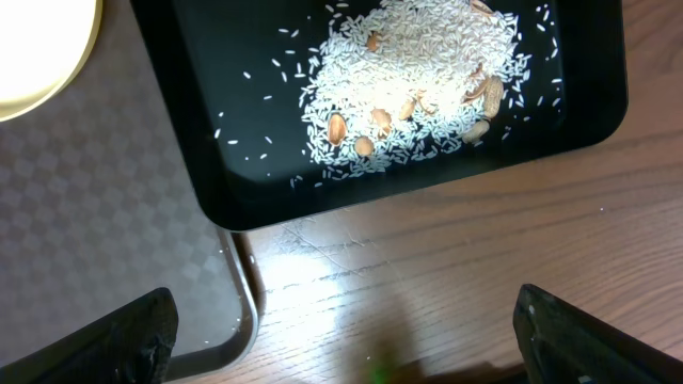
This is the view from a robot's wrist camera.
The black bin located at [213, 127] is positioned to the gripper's left.
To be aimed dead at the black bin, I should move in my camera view up.
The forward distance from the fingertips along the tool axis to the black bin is 166 mm.
